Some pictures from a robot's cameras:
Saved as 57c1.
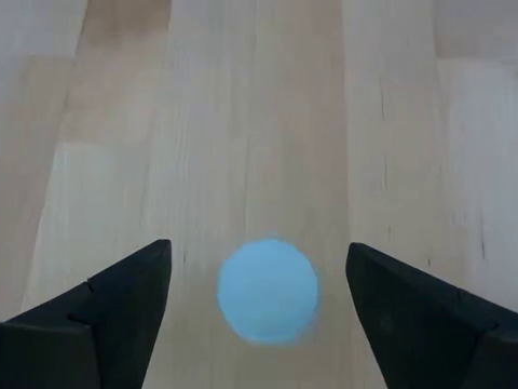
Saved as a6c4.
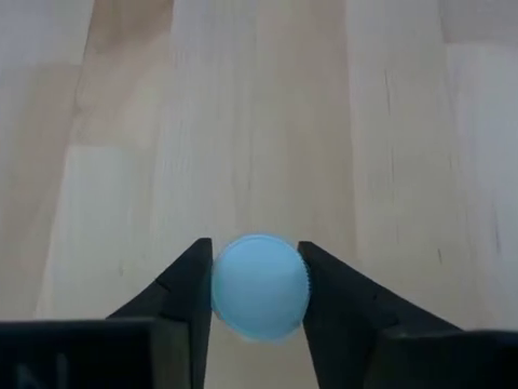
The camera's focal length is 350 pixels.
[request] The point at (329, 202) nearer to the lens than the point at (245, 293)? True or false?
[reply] False
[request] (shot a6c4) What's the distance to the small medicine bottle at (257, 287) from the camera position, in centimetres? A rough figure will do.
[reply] Depth: 9 centimetres.
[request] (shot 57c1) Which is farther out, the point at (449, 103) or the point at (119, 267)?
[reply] That's the point at (449, 103).
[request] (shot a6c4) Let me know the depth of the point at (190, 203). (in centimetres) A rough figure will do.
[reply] Roughly 16 centimetres.
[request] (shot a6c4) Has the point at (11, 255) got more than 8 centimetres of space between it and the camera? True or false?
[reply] True
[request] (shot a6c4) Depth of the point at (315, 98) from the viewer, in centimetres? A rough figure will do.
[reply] About 17 centimetres from the camera.
